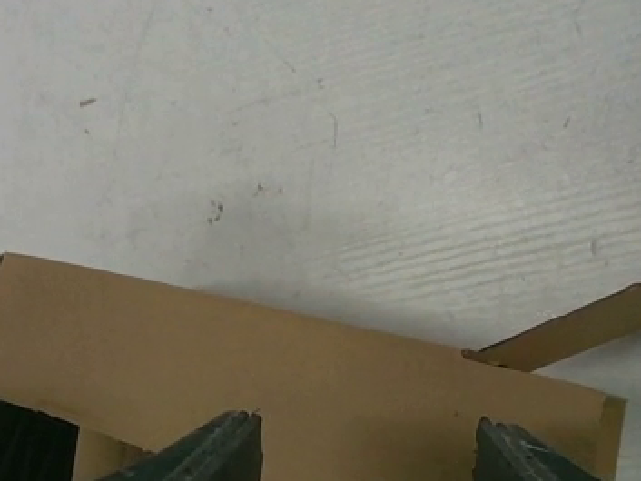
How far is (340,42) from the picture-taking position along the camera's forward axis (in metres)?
0.326

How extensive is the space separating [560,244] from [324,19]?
0.151 meters

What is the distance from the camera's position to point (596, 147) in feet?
0.880

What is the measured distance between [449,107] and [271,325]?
13.4cm

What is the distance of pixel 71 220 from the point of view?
0.396m

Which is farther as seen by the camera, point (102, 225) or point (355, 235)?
point (102, 225)

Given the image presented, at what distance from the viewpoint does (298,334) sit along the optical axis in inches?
8.35

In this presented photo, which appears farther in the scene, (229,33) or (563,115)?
(229,33)

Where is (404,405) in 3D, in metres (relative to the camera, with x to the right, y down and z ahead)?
(0.023, 0.044, 0.194)

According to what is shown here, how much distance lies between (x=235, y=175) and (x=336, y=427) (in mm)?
175

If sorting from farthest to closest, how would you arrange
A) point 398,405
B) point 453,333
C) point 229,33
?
point 229,33 > point 453,333 > point 398,405

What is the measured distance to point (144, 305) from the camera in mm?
239

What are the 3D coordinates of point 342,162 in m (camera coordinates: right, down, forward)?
(0.010, -0.035, 0.320)

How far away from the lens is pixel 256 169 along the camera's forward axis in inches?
13.43

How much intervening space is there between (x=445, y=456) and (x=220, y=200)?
0.648ft

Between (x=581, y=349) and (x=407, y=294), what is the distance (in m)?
0.073

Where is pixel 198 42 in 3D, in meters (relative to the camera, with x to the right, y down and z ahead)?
(-0.062, -0.102, 0.365)

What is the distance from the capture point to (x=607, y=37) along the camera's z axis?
269 millimetres

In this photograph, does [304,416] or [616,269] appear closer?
[304,416]

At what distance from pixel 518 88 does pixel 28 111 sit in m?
0.285

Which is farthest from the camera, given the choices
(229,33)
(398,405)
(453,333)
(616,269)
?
(229,33)

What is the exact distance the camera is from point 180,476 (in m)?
0.105

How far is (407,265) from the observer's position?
11.87 inches
